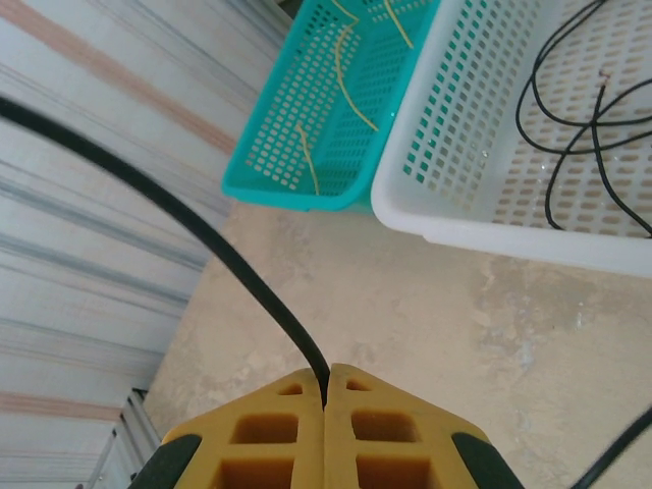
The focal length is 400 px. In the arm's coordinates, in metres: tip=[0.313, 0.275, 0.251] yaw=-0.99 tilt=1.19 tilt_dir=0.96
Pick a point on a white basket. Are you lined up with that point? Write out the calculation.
White basket: pixel (448, 153)
Going straight down, the gripper lands at: (595, 459)
Gap right in the picture ≈ -0.022 m
Gap up in the picture ≈ 0.220 m
Picture right, in the arm's axes = (cos(yaw), sin(yaw)) = (cos(-0.99), sin(-0.99)) = (0.549, -0.836)
Picture up, in the arm's axes = (-sin(yaw), cos(yaw)) = (0.836, 0.549)
Move = gap right × picture right + gap up × picture up = -0.022 × (0.549, -0.836) + 0.220 × (0.836, 0.549) = (0.172, 0.139) m
New position = tip + move = (0.313, 0.275) + (0.172, 0.139) = (0.485, 0.414) m
Distance to move = √(0.172² + 0.139²) = 0.221 m
Lined up (within 0.02 m)? 0.221 ≥ 0.02, so no
